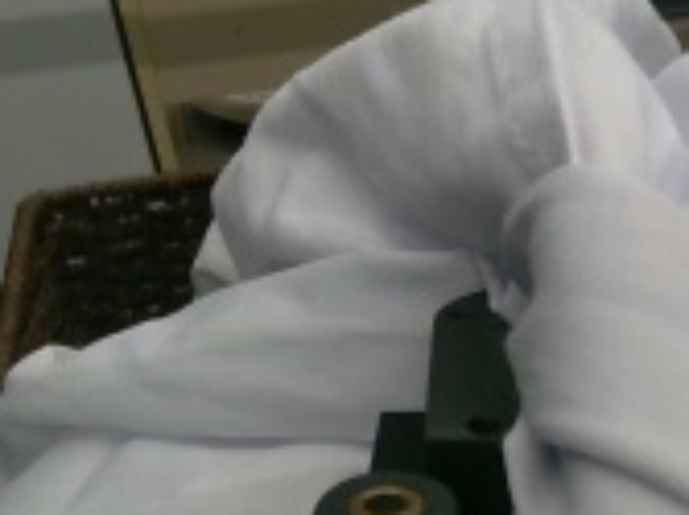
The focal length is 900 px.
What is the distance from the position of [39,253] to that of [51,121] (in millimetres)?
1071

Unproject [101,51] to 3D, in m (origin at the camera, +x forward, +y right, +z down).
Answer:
(1.294, -0.325, -0.278)

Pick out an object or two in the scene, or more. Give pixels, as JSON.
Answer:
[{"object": "white garment", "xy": [625, 418]}]

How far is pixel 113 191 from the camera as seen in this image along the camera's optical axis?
337mm

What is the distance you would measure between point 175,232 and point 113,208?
25mm

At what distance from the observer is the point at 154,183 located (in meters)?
0.340

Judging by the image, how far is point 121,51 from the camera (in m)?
1.301

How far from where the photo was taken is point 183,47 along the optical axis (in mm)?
1367

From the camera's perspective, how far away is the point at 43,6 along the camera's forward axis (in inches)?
49.41

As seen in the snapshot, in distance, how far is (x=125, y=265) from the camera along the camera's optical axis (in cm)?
35.2

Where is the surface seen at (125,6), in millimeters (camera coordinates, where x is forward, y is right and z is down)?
(1291, -291, -340)

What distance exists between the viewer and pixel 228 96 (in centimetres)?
142.2

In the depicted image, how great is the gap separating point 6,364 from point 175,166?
1178mm

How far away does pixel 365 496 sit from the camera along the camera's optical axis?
75mm
